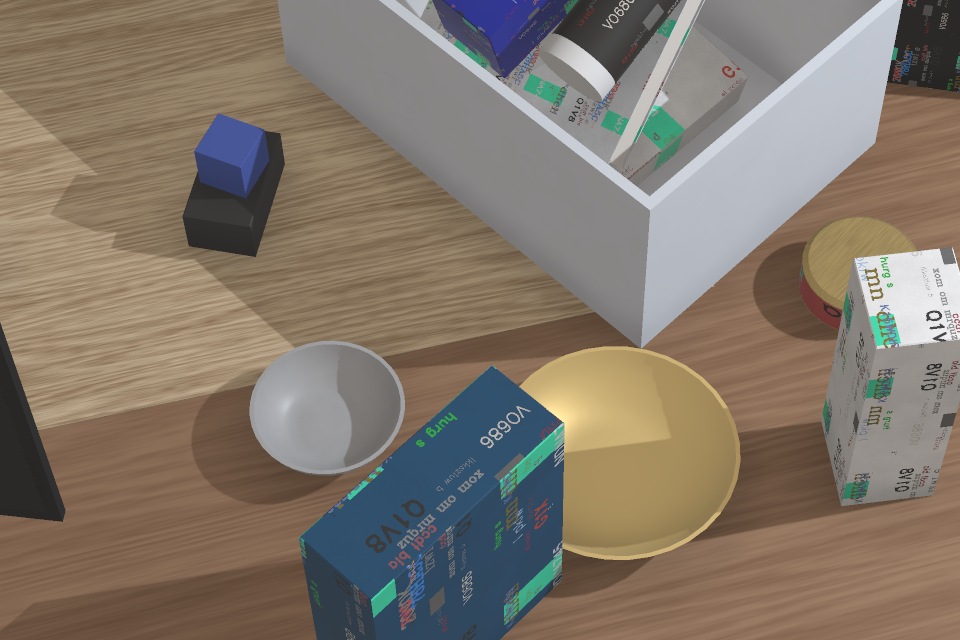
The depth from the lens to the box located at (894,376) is 150 cm.
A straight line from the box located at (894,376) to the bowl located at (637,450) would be 23 cm long.
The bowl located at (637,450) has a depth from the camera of 166 cm.
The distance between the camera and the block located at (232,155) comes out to 171 cm.
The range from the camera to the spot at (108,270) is 175 cm.
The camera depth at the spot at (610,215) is 161 cm.
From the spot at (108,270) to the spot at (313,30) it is 24 cm.
